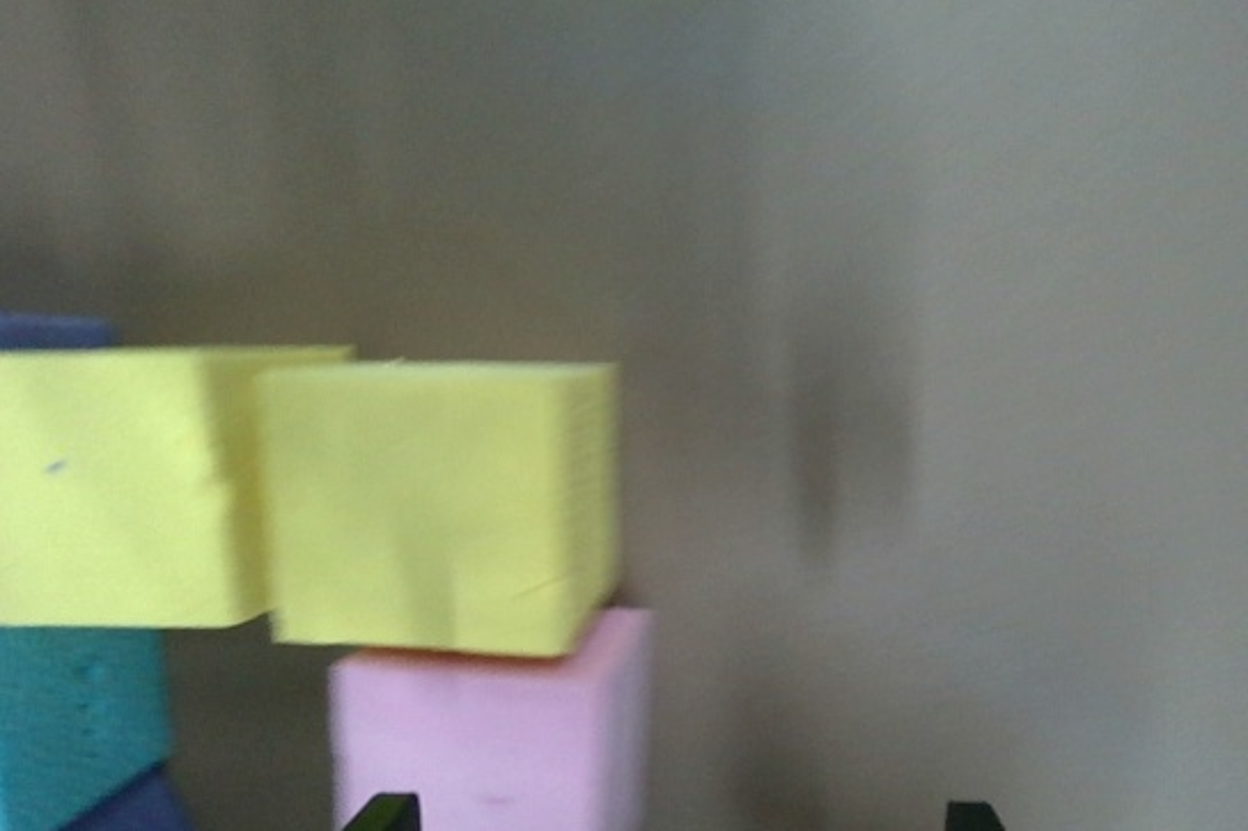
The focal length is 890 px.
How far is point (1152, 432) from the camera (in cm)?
23.5
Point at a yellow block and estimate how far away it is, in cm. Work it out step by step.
Pixel: (129, 483)
Edge pixels: (175, 350), (175, 625)
Size in the image = 625 − 350 = 275 px
True size ≈ 5.8 cm
Distance = focal length × true size / size in the image = 890 × 5.8 / 275 = 18.8 cm
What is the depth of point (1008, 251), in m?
0.23
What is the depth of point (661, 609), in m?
0.25
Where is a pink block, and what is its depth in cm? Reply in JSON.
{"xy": [517, 751], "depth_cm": 19.7}
